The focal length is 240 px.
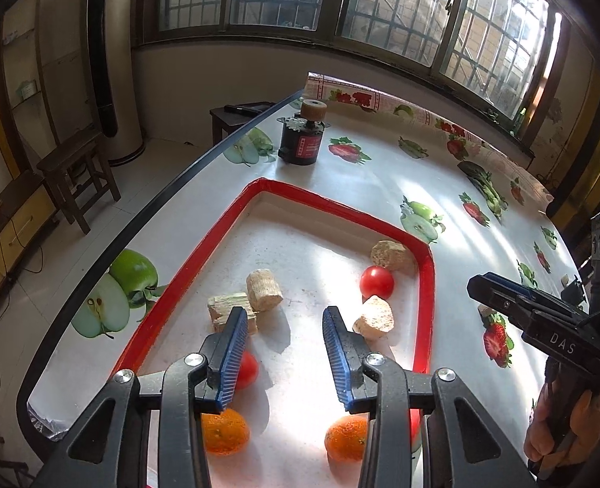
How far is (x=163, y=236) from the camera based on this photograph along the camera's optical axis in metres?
0.204

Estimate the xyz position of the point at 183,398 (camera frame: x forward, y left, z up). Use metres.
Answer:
(0.056, 0.034, -0.046)

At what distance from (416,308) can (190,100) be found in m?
1.787

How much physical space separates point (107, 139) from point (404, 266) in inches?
77.37

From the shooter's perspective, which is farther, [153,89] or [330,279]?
[153,89]

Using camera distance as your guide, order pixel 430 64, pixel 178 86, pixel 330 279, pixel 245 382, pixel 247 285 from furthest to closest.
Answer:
pixel 178 86 > pixel 430 64 > pixel 330 279 > pixel 247 285 > pixel 245 382

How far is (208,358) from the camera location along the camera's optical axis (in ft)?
0.257

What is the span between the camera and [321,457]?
125 millimetres

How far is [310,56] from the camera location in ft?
3.388

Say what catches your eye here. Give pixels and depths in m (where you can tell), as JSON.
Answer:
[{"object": "red tray", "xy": [425, 307], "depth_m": 0.204}, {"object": "pale cut chunk", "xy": [227, 309]}, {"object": "tomato", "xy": [248, 369], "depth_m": 0.142}]

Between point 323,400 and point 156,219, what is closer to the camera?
point 323,400

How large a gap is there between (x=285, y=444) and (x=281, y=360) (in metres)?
0.066

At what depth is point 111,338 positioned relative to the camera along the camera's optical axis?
142 mm

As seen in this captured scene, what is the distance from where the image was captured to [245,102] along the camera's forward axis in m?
1.321

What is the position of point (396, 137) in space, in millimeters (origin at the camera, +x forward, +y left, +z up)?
(505, -229, 250)

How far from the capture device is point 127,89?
1131mm

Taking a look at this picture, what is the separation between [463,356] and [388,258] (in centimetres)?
13.8

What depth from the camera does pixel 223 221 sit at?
0.698ft
